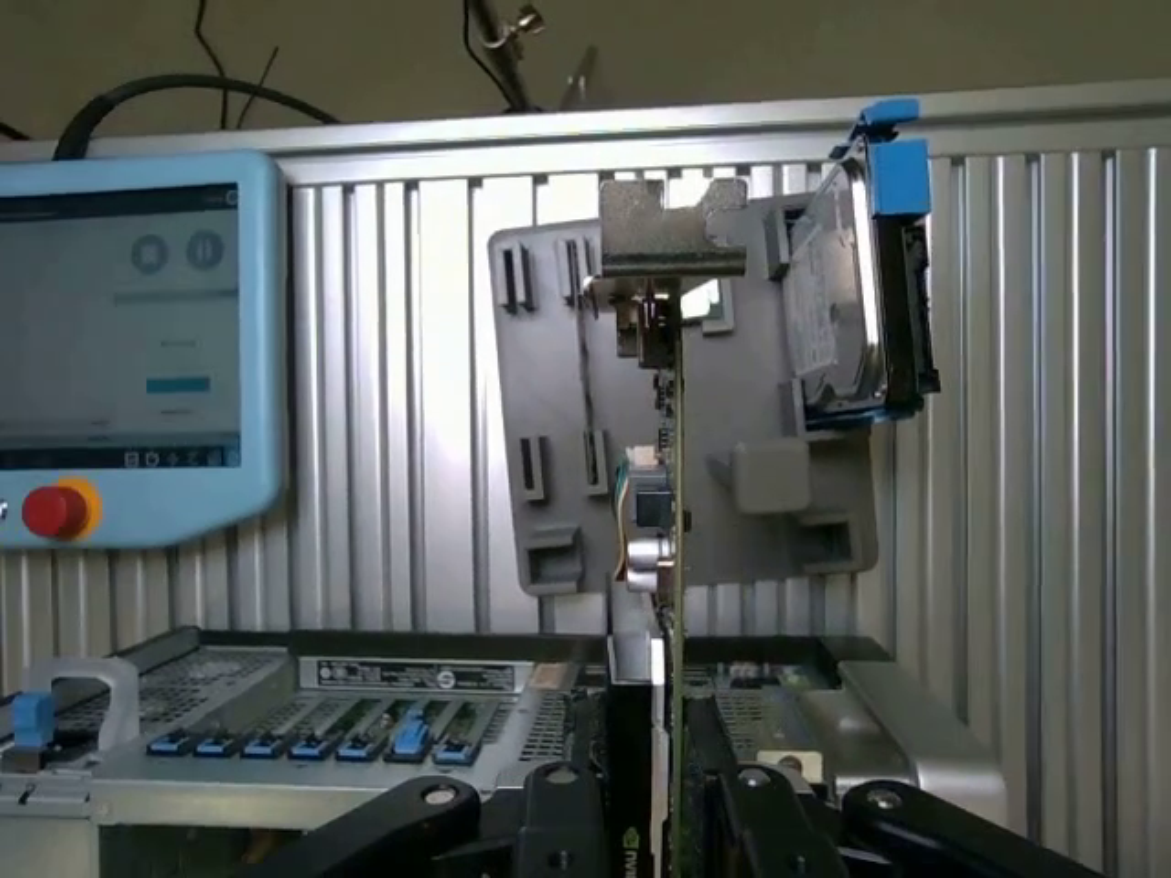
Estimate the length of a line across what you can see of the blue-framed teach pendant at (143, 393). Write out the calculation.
True size ≈ 22.4 cm
Edge pixels: (143, 160), (143, 546)
Size in pixels = 546 - 160 = 386 px
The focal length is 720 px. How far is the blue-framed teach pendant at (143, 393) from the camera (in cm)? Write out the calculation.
Distance = focal length · true size / size in pixels = 720 · 22.4 / 386 = 41.8 cm
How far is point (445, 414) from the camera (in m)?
0.436
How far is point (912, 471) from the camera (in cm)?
41.2
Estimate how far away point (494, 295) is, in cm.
42.5
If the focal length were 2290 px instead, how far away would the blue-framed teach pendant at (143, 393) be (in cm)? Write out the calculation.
Distance = focal length · true size / size in pixels = 2290 · 22.4 / 386 = 132.9 cm
